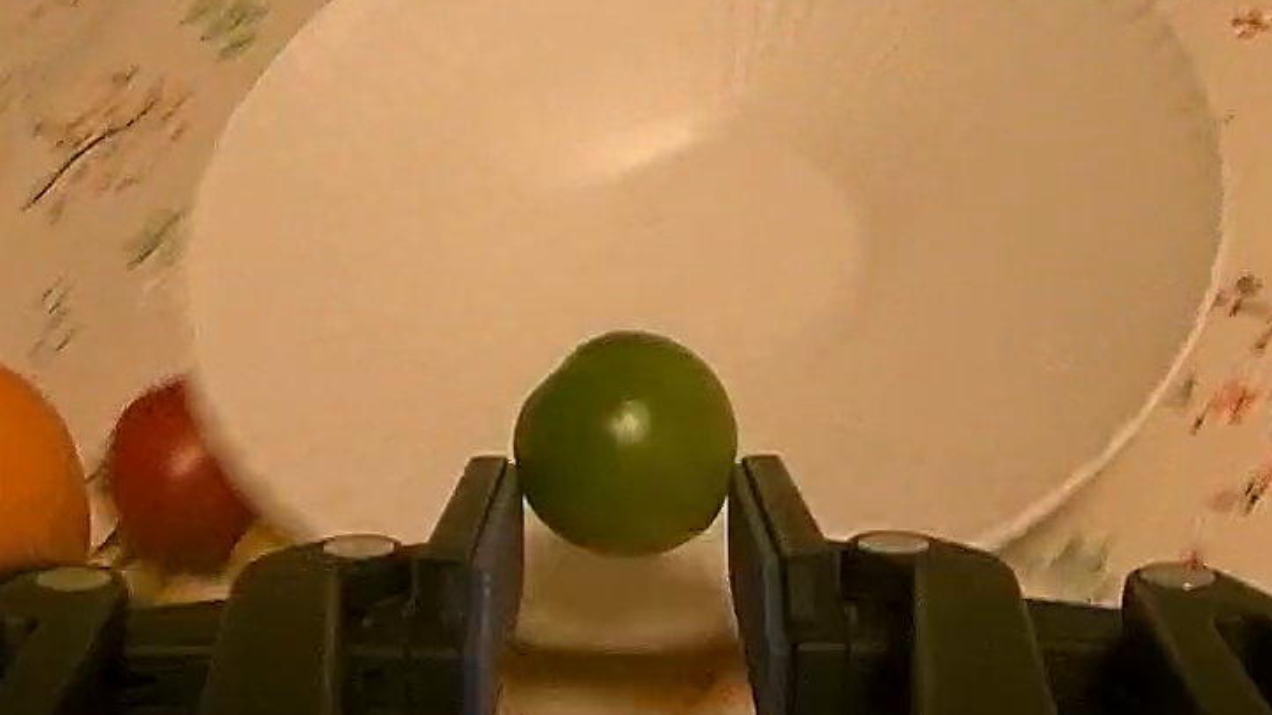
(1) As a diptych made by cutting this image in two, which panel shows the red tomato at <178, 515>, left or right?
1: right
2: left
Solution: 2
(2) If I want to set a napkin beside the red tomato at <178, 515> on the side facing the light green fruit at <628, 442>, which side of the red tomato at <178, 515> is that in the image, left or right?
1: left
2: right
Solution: 2
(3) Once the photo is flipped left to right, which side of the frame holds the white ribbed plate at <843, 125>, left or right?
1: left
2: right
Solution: 1
